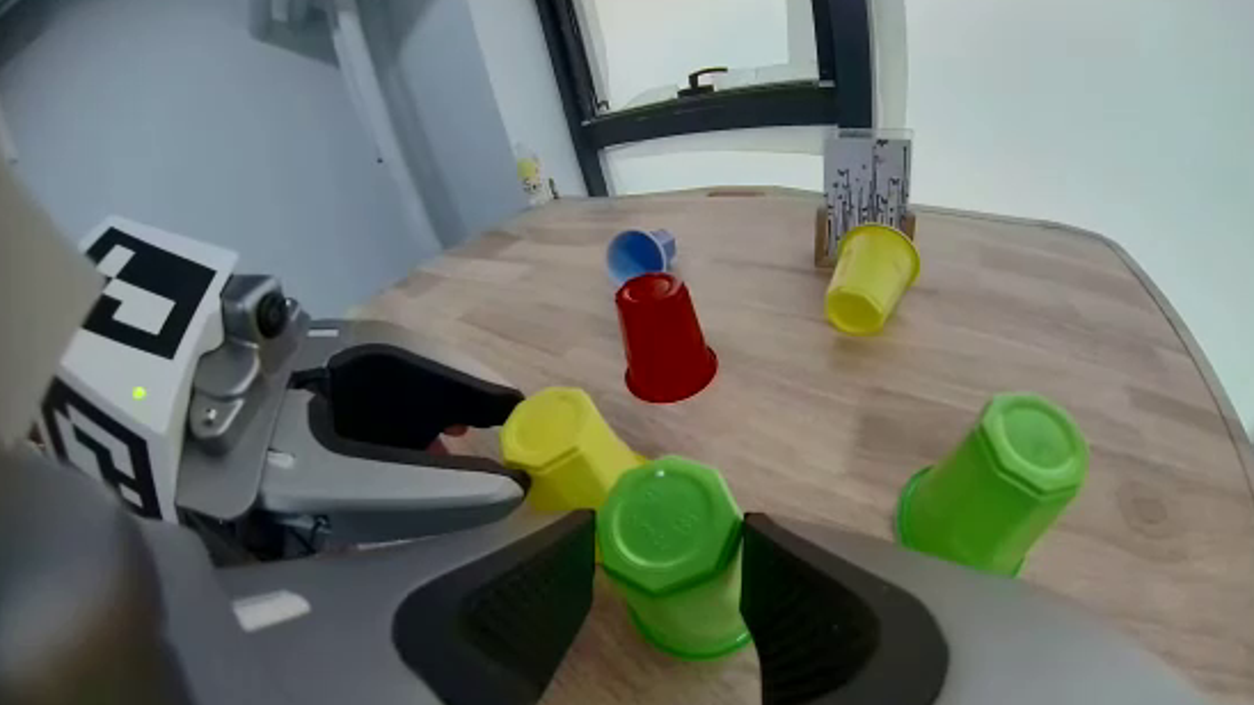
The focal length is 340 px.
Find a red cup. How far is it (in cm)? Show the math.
Position in the image: (671, 360)
Edges: (634, 280), (683, 399)
Size in pixels = √((683 - 634)² + (399 - 280)²) = 129 px
Actual size ≈ 9.0 cm
Distance from the camera = focal length × actual size / size in pixels = 340 × 9.0 / 129 = 23.7 cm
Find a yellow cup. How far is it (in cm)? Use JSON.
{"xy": [879, 262], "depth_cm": 24.3}
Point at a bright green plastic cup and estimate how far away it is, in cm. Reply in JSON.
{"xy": [975, 511], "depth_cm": 9.9}
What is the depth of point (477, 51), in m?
0.76
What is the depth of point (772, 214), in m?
0.52
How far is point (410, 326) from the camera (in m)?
0.47
